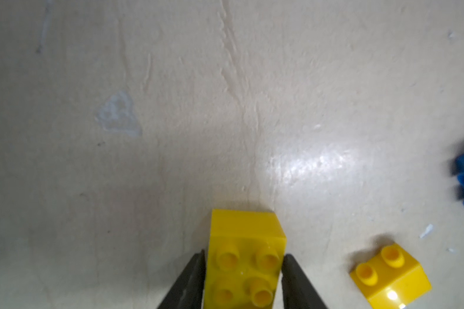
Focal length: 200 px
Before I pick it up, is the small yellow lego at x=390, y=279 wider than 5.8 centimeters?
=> No
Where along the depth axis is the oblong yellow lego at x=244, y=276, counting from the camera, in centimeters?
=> Estimated at 8.3 centimeters.
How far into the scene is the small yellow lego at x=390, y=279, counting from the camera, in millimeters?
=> 100 millimeters from the camera.
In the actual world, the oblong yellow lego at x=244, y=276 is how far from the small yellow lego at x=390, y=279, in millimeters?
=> Around 77 millimeters.
